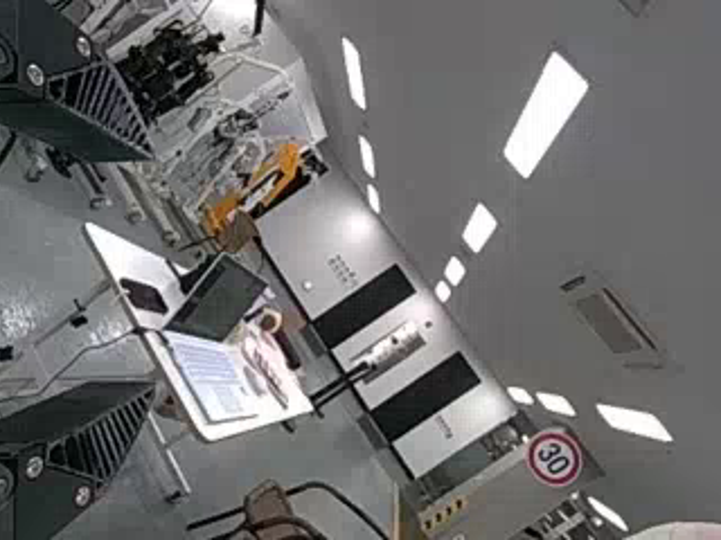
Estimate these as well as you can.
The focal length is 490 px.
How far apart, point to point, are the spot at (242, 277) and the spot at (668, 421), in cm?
about 434.6 cm
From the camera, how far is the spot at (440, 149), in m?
about 4.904 m
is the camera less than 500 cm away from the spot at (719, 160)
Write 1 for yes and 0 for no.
1
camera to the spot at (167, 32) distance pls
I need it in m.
about 2.856 m
